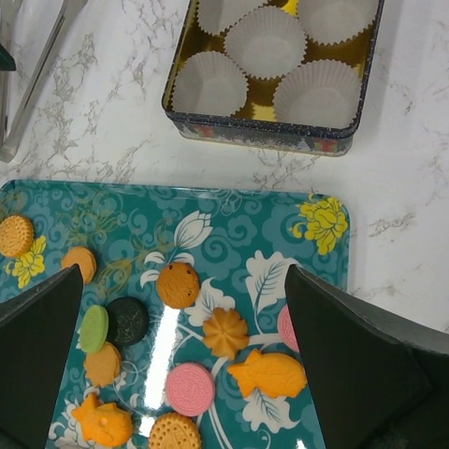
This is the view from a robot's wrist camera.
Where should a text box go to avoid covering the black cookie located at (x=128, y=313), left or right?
right
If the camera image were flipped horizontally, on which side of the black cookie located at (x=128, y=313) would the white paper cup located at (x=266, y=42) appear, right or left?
left
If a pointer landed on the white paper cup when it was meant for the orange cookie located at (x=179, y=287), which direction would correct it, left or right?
left
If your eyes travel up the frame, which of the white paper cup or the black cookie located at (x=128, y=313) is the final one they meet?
the white paper cup
